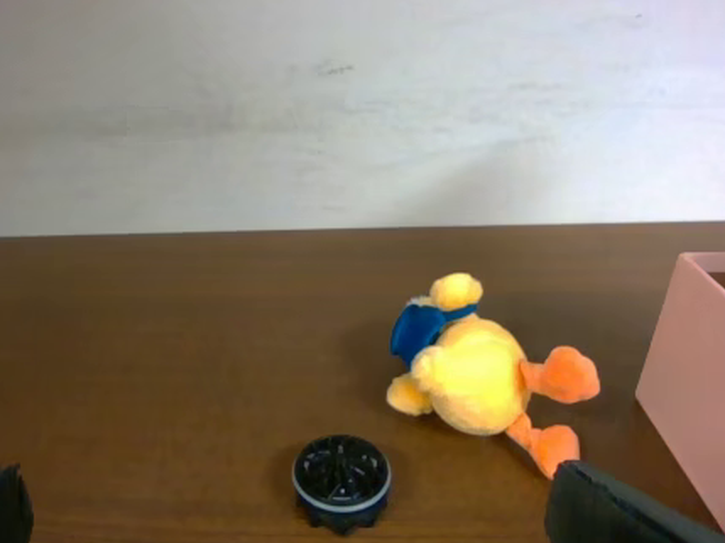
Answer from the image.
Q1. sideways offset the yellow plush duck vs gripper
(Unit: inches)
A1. 3.9 in right

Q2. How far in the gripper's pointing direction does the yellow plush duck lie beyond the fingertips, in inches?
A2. 7.2 in

